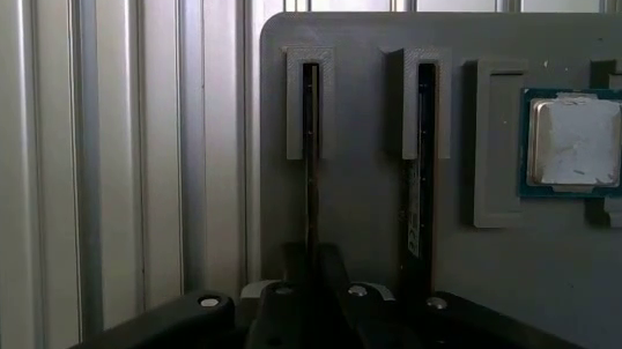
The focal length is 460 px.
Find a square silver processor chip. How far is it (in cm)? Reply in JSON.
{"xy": [576, 128], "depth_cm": 15.1}
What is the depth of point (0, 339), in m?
0.174
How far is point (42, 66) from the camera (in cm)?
16.9
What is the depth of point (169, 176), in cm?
17.1
